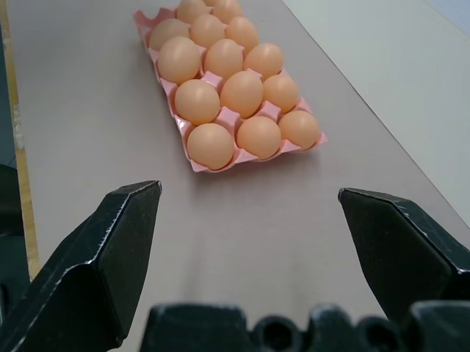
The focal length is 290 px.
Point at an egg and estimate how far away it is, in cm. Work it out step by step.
Position in the image: (209, 144)
Opposite edges: (189, 134), (232, 156)
Span in the image = sqrt((232 - 189)^2 + (156 - 134)^2) = 48 px
Physical span: about 3.8 cm
Depth = focal length * physical span / span in the image = 290 * 3.8 / 48 = 23.0 cm
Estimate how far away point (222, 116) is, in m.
0.258
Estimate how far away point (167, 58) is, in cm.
26.5
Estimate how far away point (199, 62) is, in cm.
28.3
